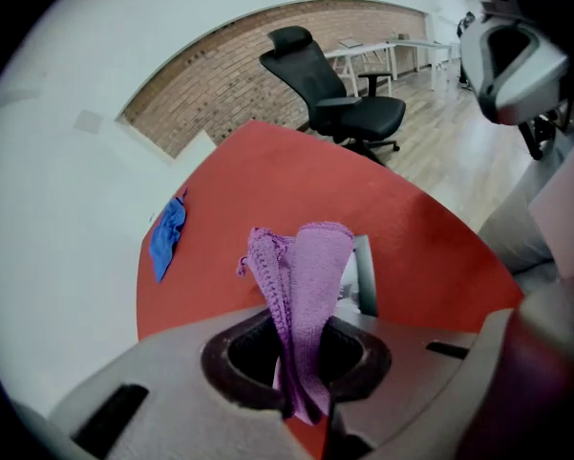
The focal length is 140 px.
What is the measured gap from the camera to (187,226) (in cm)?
35.4

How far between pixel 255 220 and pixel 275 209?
0.039 metres

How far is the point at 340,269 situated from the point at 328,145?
0.248 meters

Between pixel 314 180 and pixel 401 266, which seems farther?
pixel 314 180

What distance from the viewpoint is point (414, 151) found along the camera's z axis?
90.8 cm

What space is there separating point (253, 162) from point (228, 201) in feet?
0.380

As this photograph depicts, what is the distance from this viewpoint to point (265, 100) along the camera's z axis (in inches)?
49.32

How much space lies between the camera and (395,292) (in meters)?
0.115

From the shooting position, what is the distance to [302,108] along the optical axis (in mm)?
1461

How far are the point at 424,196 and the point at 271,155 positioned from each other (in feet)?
0.977

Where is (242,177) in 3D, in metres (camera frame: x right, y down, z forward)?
(-0.106, -0.124, 0.323)

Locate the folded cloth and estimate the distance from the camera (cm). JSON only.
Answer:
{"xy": [306, 282], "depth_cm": 8.1}

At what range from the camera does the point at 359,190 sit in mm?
179

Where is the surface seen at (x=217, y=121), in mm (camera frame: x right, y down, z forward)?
(-702, -1082, 1177)

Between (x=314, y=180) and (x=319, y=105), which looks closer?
(x=314, y=180)

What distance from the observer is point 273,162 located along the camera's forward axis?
0.293 metres

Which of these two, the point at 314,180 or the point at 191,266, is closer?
the point at 314,180

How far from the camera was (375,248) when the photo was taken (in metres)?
0.141
